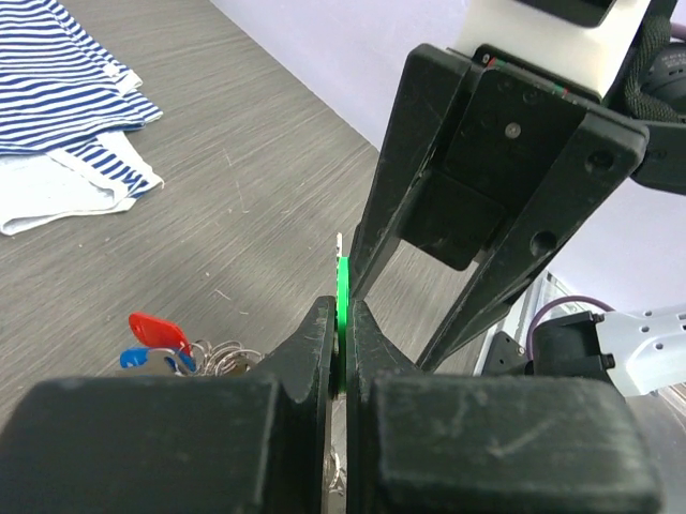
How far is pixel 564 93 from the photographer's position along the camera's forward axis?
0.474ft

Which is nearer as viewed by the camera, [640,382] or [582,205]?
[582,205]

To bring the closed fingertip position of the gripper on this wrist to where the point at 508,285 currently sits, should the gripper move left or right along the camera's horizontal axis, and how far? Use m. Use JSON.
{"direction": "right", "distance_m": 0.064}

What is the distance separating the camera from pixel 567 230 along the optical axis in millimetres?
148

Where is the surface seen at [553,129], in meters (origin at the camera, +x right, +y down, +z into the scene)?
(0.076, -0.047, 0.150)

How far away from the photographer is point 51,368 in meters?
0.298

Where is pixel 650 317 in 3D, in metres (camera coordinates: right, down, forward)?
(0.265, 0.051, 0.359)

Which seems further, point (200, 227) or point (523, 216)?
point (200, 227)

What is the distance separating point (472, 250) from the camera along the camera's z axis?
0.201 metres

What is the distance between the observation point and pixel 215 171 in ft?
1.561

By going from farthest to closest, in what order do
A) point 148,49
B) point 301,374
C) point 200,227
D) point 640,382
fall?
1. point 148,49
2. point 200,227
3. point 640,382
4. point 301,374

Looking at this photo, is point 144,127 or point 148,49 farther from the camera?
point 148,49

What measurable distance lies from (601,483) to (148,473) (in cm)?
3.3

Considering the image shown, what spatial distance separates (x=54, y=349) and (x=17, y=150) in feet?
0.597

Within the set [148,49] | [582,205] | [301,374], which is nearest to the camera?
[301,374]

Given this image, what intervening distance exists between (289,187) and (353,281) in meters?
0.370

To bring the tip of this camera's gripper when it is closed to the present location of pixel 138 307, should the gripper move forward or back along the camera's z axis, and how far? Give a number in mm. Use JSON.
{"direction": "forward", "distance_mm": 202}

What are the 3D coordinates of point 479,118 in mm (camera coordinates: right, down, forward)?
(52, -54, 160)

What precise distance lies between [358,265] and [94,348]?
255 mm

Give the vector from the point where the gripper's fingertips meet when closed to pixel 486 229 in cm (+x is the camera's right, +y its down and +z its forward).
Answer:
(6.7, -3.0, 4.0)

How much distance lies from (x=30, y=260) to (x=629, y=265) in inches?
29.55

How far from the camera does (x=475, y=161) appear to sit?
17.2 centimetres

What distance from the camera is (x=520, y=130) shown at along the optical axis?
15.5 cm

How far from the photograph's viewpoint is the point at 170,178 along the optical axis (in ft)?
1.445

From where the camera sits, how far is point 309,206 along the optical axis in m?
0.519

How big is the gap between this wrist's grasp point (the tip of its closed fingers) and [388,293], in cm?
35.7

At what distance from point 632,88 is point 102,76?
1.589 ft
